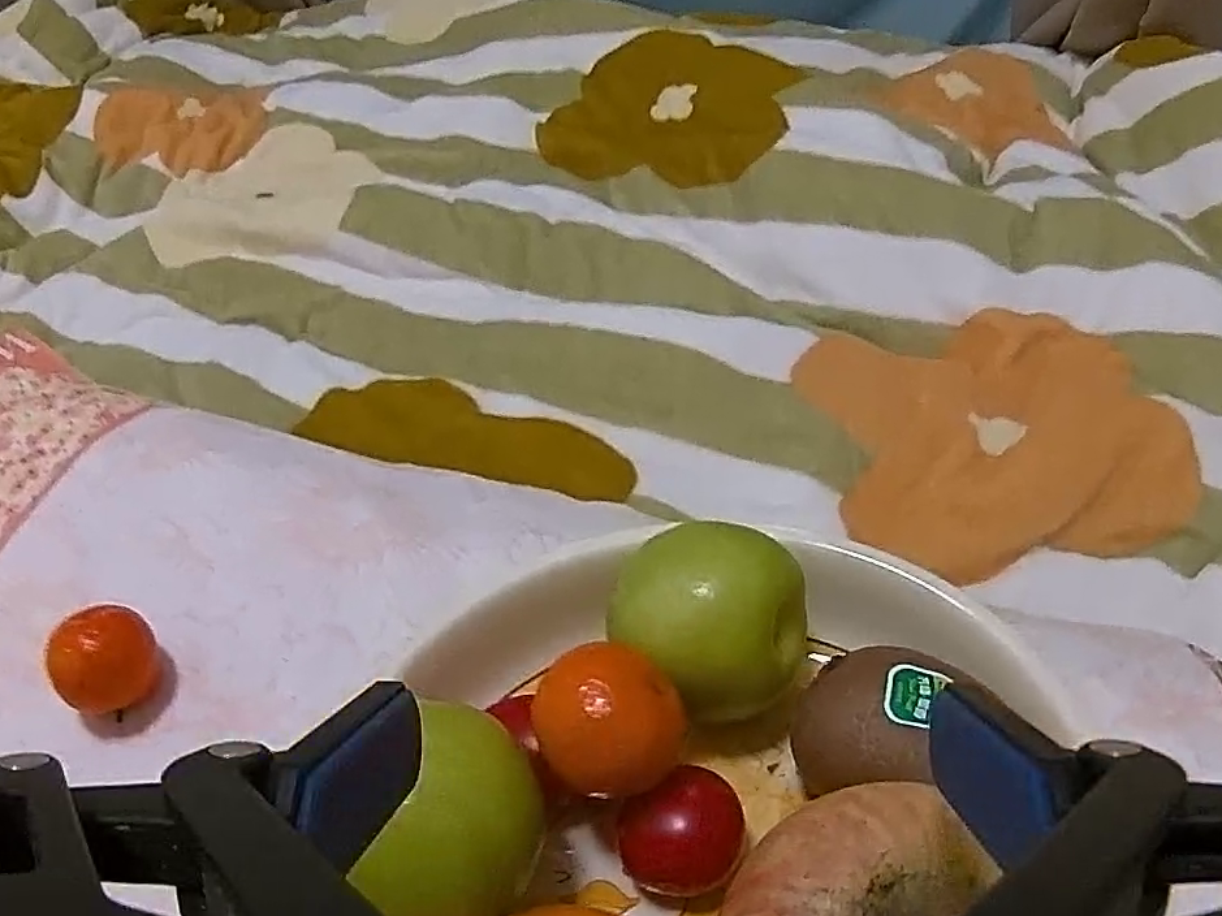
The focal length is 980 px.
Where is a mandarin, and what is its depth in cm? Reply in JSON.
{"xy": [608, 720], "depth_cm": 21.2}
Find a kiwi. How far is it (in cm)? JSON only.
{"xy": [881, 730], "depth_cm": 22.1}
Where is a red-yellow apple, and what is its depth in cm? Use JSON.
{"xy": [850, 877], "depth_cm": 16.9}
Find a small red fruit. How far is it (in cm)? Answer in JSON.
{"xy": [682, 829], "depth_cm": 21.9}
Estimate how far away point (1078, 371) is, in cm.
63.0
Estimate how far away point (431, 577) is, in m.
0.313
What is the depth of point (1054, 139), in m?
0.921
